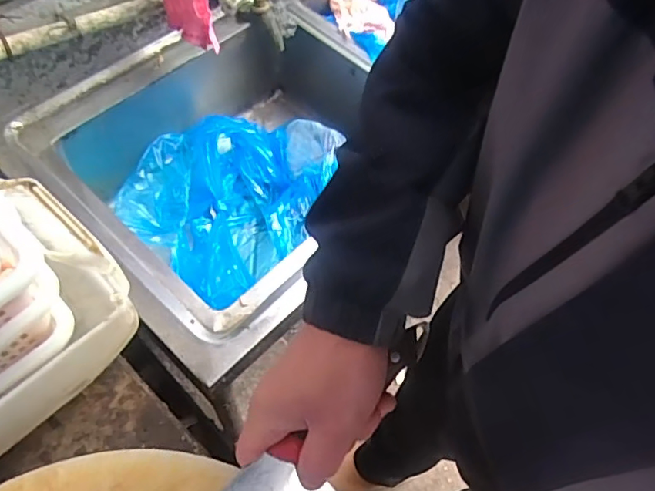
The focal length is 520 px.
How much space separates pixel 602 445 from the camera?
0.249 m

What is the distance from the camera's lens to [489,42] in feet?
1.013

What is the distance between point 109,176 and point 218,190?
211 millimetres

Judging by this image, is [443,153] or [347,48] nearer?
[443,153]

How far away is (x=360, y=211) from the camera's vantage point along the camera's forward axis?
314 mm

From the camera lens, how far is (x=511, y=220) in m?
0.291

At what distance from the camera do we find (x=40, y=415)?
47.0cm

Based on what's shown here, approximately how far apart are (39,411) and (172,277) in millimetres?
273

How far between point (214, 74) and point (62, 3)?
0.329 m

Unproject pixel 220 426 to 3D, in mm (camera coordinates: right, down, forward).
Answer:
(-238, 401, 1155)

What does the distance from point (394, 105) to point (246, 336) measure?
422mm

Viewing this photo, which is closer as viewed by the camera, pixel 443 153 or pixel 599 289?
pixel 599 289

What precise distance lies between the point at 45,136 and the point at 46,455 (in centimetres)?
51.3

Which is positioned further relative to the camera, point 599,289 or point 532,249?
point 532,249

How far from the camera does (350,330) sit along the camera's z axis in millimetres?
310

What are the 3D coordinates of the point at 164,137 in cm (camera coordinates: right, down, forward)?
(-31.7, -21.0, 101.7)

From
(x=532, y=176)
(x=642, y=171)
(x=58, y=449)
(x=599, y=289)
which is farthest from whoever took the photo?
(x=58, y=449)

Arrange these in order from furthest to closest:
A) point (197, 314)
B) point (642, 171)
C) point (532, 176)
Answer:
1. point (197, 314)
2. point (532, 176)
3. point (642, 171)

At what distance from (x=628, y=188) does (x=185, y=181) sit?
34.96 inches

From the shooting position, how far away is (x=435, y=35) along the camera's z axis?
0.317m

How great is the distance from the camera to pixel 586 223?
0.765 feet

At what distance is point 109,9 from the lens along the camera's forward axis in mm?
786

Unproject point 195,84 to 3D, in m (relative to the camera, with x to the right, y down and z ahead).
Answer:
(-0.261, -0.318, 1.032)
